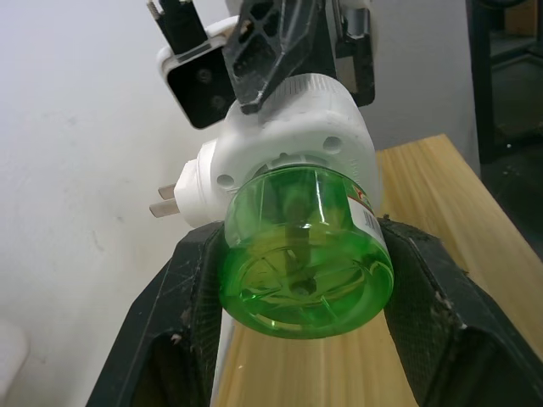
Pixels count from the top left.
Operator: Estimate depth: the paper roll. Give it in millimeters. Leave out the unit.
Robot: No paper roll in this image.
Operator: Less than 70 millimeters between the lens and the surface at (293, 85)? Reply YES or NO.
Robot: NO.
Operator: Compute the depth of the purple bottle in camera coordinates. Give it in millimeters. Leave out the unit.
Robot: Not in the image.
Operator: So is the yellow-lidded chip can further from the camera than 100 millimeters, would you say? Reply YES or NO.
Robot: Not visible.
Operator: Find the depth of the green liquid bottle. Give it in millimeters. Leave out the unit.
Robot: 76
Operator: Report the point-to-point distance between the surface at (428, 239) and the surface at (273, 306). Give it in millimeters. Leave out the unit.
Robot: 41
